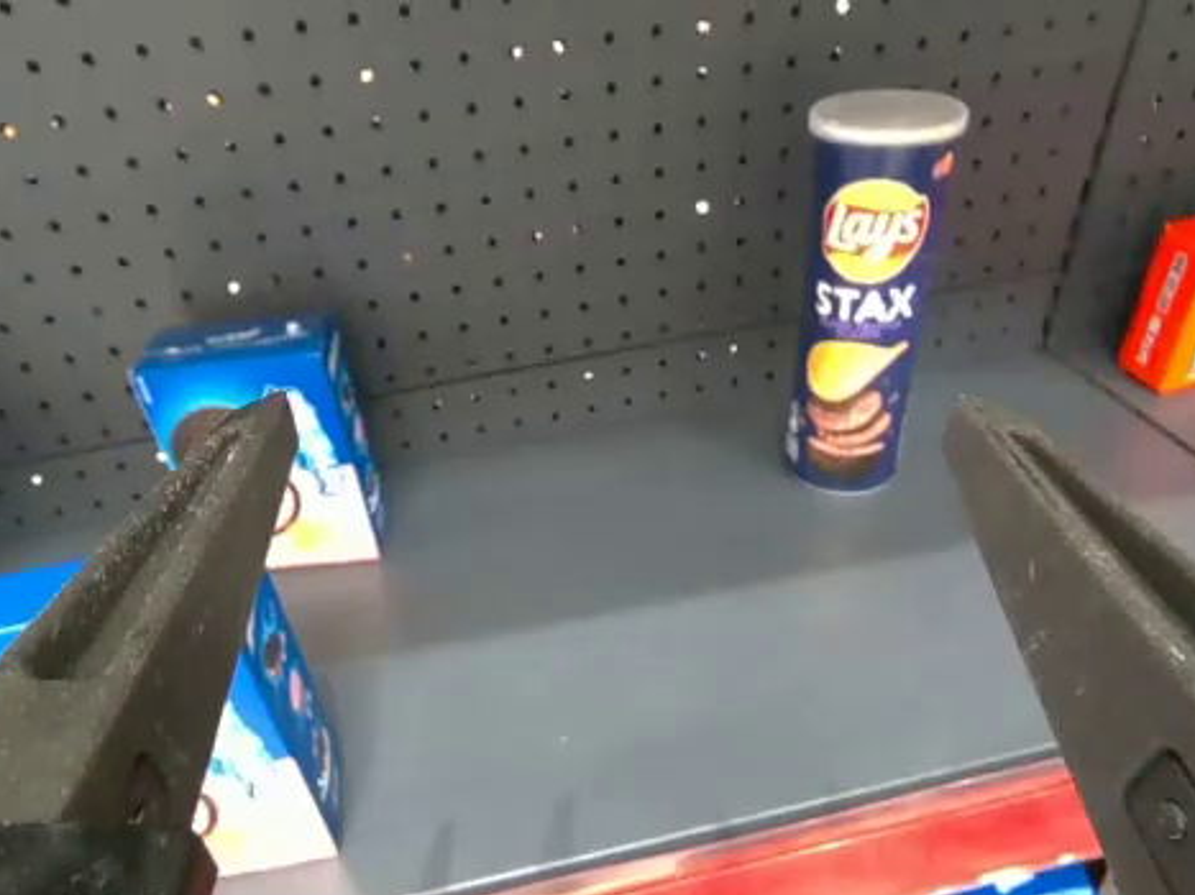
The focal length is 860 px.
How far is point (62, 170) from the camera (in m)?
0.412
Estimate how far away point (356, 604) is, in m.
0.458
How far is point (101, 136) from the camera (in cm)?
40.6
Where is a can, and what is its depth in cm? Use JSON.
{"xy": [886, 131], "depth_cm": 36.1}
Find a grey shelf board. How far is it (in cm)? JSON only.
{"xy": [664, 653], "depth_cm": 41.1}
